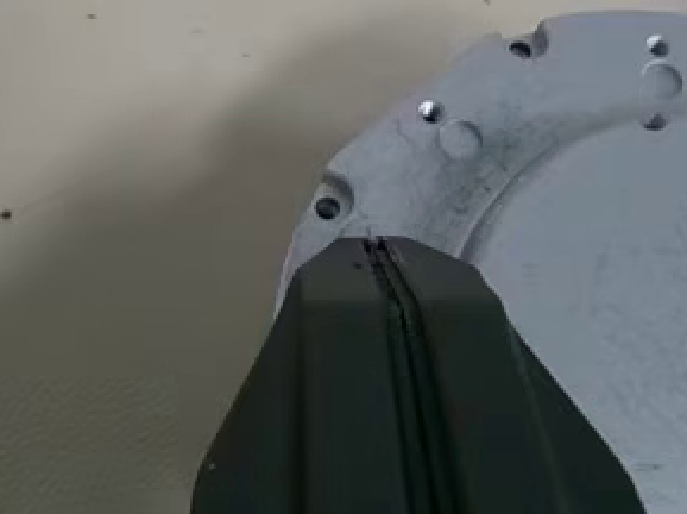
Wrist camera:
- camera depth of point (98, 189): 4.9 inches
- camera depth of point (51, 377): 4.5 inches
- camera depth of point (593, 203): 4.2 inches
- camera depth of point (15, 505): 4.2 inches
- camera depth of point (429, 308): 3.0 inches
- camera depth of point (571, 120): 4.5 inches
